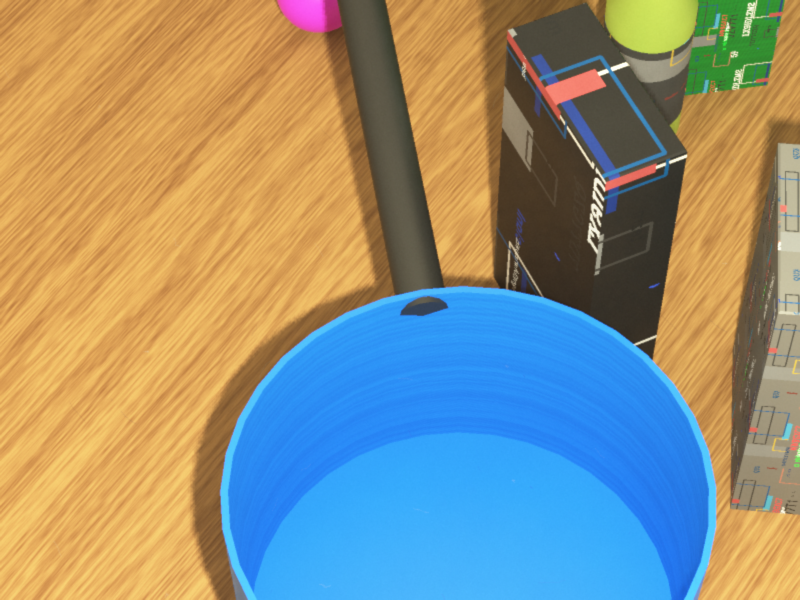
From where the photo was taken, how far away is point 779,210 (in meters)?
0.926

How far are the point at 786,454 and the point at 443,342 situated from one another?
0.159 metres

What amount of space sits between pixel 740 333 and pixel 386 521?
0.187 meters

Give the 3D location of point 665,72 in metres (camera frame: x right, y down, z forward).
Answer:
(0.130, -0.112, 1.100)

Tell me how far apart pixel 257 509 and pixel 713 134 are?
0.335 m

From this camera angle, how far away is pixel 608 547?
1.015m

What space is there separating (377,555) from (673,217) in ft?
0.675

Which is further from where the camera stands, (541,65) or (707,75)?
(707,75)

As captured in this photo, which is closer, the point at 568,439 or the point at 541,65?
the point at 541,65

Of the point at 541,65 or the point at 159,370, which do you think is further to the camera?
the point at 159,370

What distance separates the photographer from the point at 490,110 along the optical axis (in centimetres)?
116.5

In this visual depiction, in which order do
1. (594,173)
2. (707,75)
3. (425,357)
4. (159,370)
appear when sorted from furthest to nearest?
(707,75), (159,370), (425,357), (594,173)

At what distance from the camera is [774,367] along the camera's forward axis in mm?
930

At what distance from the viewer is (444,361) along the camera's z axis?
100.1 cm

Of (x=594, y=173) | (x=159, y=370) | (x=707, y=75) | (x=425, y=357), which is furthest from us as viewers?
(x=707, y=75)

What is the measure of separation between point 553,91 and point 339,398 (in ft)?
0.559

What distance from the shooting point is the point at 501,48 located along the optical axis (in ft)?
3.899

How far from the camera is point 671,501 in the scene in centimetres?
97.4

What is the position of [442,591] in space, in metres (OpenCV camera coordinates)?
(0.019, 0.130, 1.002)

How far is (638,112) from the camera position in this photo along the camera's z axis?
927mm

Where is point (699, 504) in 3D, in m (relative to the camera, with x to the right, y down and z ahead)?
(0.124, 0.084, 0.925)

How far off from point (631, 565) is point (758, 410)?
0.332ft

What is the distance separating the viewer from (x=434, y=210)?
44.40 inches
